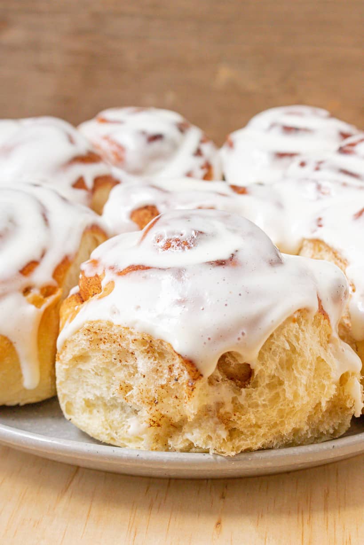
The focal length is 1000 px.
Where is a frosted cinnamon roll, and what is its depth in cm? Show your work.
Location: (204, 340)
Opposite edges: (62, 327), (357, 358)
Span in pixels = sqrt((357 - 62)**2 + (358 - 327)**2) = 297 px
True span ~ 9.0 cm
Depth = focal length * true span / span in pixels = 1000 * 9.0 / 297 = 30.3 cm
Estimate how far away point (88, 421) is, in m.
0.324
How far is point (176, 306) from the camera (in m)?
0.295
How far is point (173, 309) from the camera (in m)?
0.295
